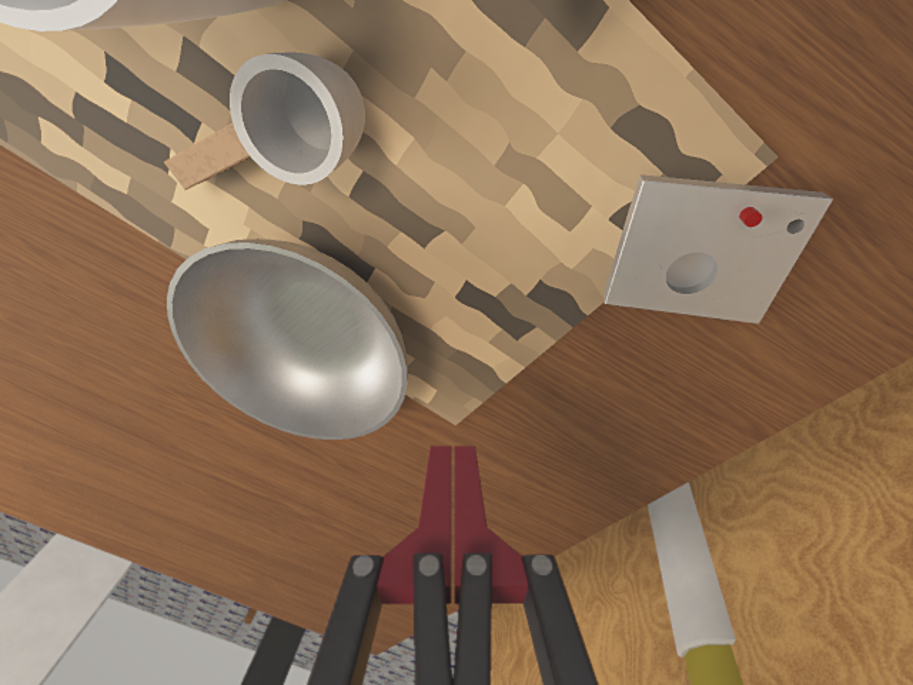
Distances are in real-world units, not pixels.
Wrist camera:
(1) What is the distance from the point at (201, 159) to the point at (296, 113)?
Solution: 5.3 cm
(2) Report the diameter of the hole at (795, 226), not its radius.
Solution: 0.7 cm
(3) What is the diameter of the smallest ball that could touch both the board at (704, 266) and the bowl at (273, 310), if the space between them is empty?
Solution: 11.0 cm
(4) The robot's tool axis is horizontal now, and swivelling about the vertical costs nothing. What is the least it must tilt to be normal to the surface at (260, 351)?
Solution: 51°
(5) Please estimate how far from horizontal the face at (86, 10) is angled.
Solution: 0°
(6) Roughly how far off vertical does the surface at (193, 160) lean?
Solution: 90°
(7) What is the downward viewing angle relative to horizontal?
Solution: 51°
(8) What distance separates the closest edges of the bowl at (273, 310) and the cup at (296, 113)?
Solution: 3.1 cm
